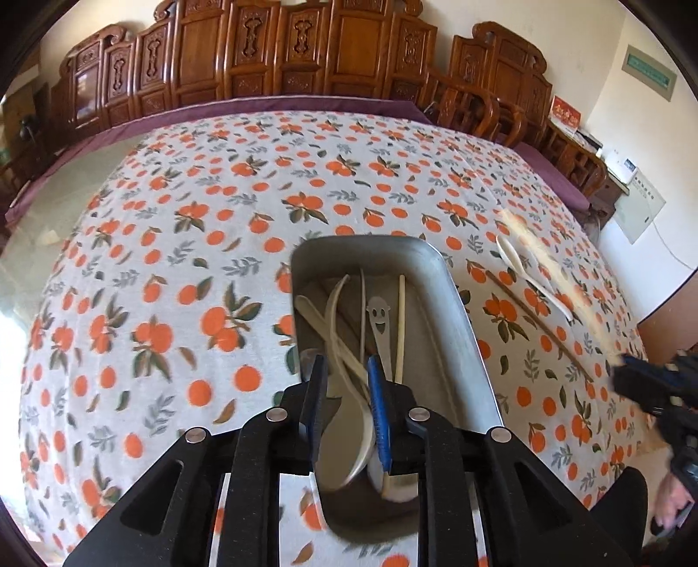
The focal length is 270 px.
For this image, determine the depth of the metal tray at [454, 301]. about 192 millimeters
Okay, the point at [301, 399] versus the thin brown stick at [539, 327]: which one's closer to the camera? the point at [301, 399]
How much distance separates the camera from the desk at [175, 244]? about 244 millimeters
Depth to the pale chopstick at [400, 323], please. about 221 millimeters
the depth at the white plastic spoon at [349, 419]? about 167 millimeters
